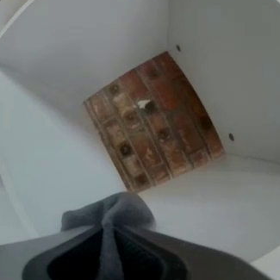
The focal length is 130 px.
**How far does the camera sit from the point at x=37, y=127?**
0.128 metres.

**Checking: how far is the point at x=84, y=92 from my camera right now?**
0.264 metres.

**Which has the larger depth value, the point at x=142, y=71 or the point at x=64, y=91?**
The point at x=142, y=71.

**Quick one: depth of the point at x=63, y=79?**
0.193 metres.

**The point at x=93, y=130 or the point at x=177, y=232: which one is farther away from the camera?**
The point at x=93, y=130.

**What's the length of the vector from the point at x=142, y=71 to the point at x=84, y=92?**
0.186 metres.

